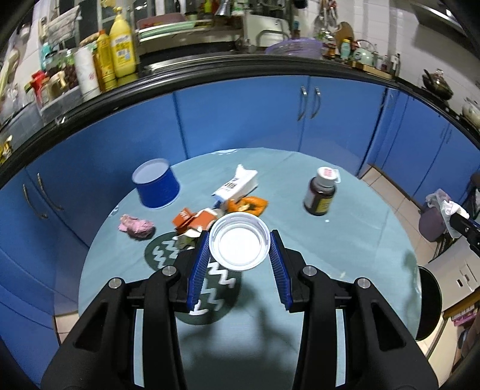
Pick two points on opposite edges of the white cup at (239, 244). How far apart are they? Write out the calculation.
Actual size ≈ 4.0 cm
Opposite edges: (237, 271), (242, 212)
Size in pixels = √((242 − 237)² + (271 − 212)²) = 59 px
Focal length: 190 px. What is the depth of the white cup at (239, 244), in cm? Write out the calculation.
Distance from the camera = focal length × actual size ÷ size in pixels = 190 × 4.0 ÷ 59 = 12.9 cm
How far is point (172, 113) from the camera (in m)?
0.323
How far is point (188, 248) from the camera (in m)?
0.241
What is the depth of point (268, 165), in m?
0.367
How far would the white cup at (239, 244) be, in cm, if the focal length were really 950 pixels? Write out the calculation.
Distance from the camera = focal length × actual size ÷ size in pixels = 950 × 4.0 ÷ 59 = 64.4 cm
